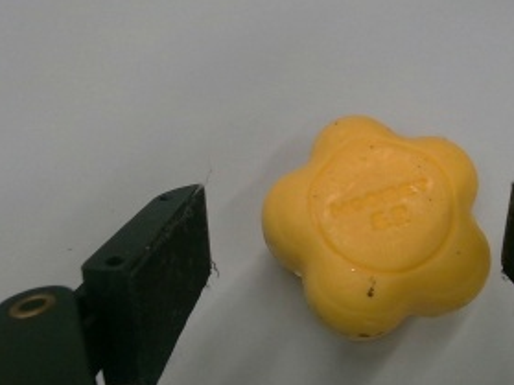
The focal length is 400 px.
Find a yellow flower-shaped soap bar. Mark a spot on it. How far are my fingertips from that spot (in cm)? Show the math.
Where the fingertips would meet: pixel (349, 211), depth ≈ 11.4 cm
Yellow flower-shaped soap bar: pixel (373, 233), depth ≈ 10.4 cm
Forward = object depth - fingertip depth = 10.4 - 11.4 = -1.0 cm
Right of the fingertips ≈ 0.5 cm
Down from the fingertips ≈ 0.5 cm
Distance = sqrt(forward^2 + right^2 + down^2) = sqrt((-1.0)^2 + 0.5^2 + 0.5^2) = 1.2 cm
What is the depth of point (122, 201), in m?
0.145
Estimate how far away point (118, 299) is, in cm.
6.3
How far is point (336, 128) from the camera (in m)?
0.123
